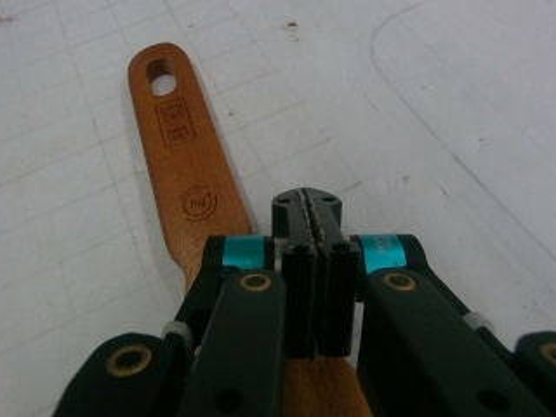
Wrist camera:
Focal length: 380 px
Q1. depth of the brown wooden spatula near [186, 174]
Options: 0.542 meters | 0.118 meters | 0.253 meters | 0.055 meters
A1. 0.118 meters

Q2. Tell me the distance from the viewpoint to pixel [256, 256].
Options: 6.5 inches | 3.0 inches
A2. 3.0 inches

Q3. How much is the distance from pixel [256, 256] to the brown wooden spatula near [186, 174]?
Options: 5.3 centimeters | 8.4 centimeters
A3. 5.3 centimeters

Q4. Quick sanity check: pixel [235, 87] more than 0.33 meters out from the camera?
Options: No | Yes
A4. No

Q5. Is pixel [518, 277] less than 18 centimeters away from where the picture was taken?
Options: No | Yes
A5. Yes

